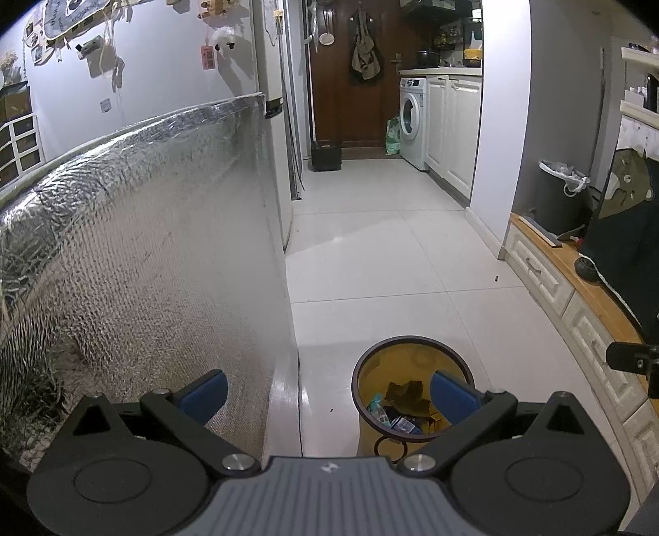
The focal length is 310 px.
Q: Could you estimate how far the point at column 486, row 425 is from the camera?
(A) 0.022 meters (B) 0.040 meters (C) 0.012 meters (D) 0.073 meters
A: D
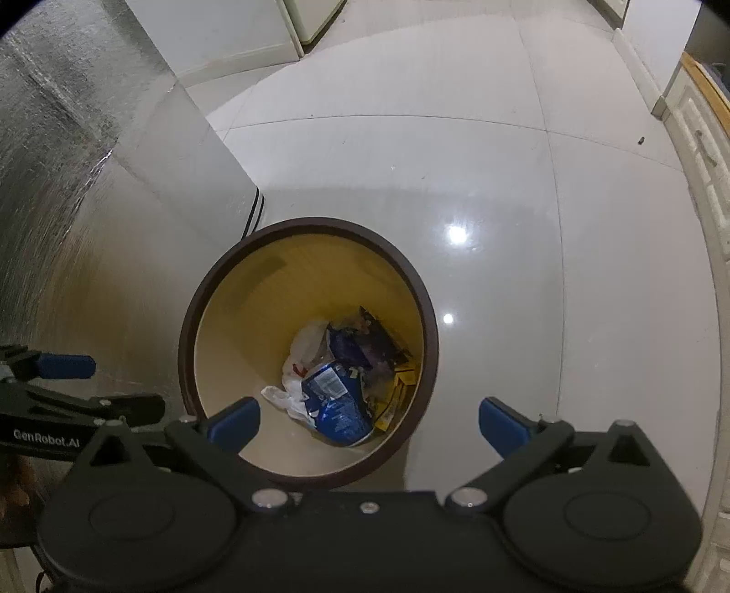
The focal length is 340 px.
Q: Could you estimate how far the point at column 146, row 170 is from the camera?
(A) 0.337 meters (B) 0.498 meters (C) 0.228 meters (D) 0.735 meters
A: A
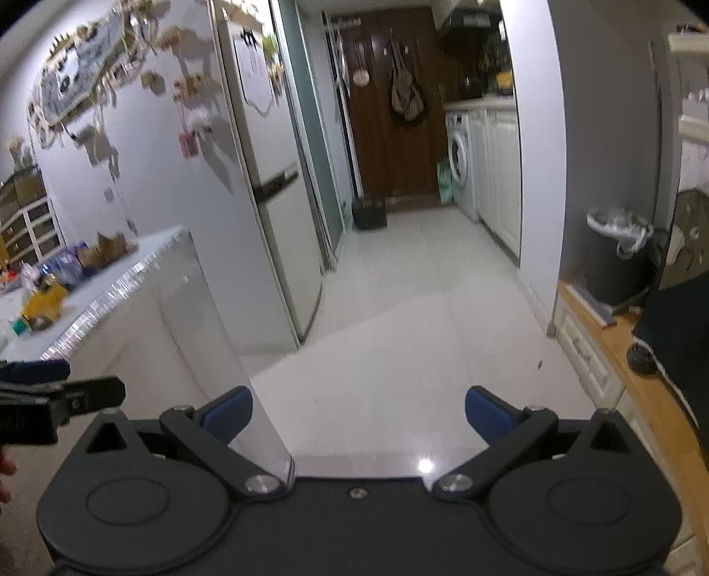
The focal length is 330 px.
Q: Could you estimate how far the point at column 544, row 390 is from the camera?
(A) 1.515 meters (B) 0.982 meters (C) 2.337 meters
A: B
